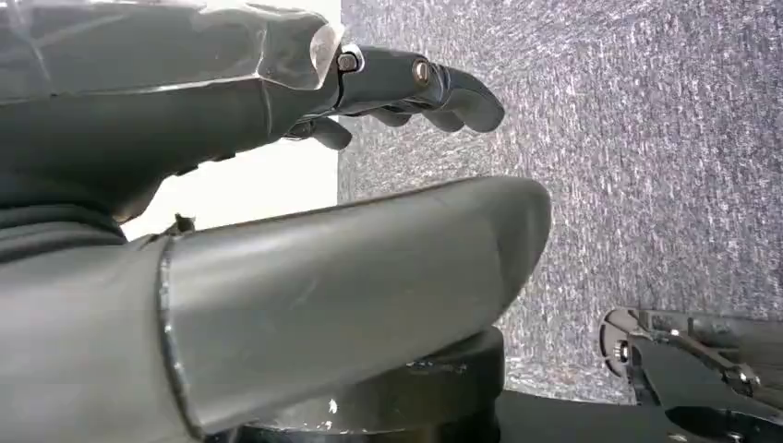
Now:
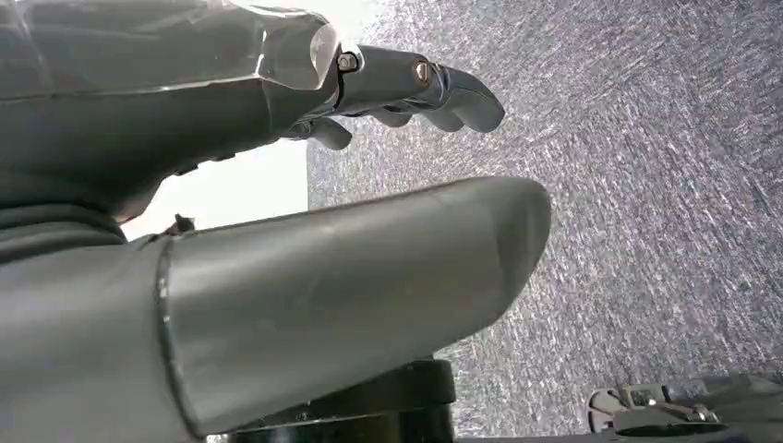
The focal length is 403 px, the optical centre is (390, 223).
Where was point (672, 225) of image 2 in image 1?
[765, 150]
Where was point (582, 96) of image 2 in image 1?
out of view
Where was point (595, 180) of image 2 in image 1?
[684, 80]
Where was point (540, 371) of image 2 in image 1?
[561, 277]
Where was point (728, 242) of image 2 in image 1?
out of view
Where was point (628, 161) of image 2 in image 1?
[737, 61]
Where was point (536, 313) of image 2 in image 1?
[571, 221]
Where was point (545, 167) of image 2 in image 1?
[625, 54]
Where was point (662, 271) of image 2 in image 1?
[731, 201]
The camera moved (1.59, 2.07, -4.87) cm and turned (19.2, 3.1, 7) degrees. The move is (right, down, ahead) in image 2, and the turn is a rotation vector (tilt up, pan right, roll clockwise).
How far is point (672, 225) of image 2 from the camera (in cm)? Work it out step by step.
In image 1: (765, 150)
Lens distortion: small
Without the rotation = (765, 150) rotated by (-19.2, -3.1, -7) degrees = (716, 245)
Disparity in x = 716 − 672 = 44 px
Pixels from centre = 716 − 390 = 326 px
Depth = (focal length × move right − pixels from centre × move ahead) / disparity = (403 × 1.59 − 326 × (-4.87)) / 44 = (640.77 − (-1587.62)) / 44 = 2228.39 / 44 = 50.6 cm
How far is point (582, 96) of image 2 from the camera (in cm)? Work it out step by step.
In image 1: out of view, so can't triangulate
Estimated depth ≈ 63.2 cm
